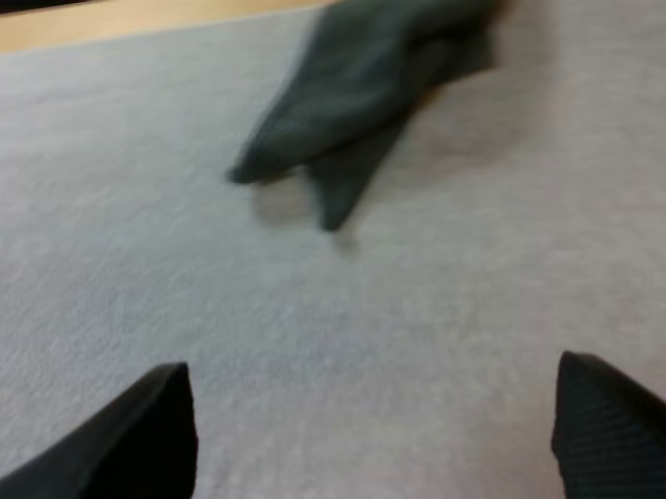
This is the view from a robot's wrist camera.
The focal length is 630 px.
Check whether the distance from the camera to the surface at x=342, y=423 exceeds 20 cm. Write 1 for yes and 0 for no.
1

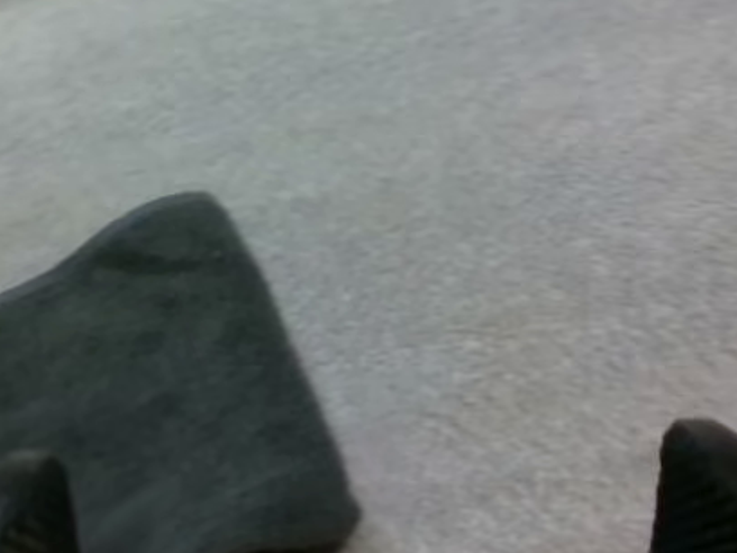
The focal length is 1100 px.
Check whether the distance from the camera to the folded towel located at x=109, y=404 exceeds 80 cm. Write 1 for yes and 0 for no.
0

